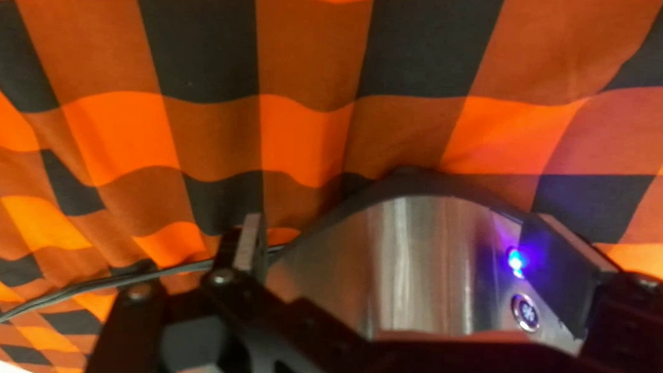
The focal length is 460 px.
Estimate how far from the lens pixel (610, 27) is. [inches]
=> Estimated at 5.3 in.
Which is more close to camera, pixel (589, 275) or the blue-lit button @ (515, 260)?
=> Closer: pixel (589, 275)
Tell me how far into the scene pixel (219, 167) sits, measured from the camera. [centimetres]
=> It's about 18.1 cm away.
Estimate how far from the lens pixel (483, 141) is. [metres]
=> Roughly 0.167 m from the viewpoint.
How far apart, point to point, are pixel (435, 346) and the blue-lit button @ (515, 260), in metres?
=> Close to 0.070 m.
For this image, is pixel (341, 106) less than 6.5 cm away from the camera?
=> Nope.
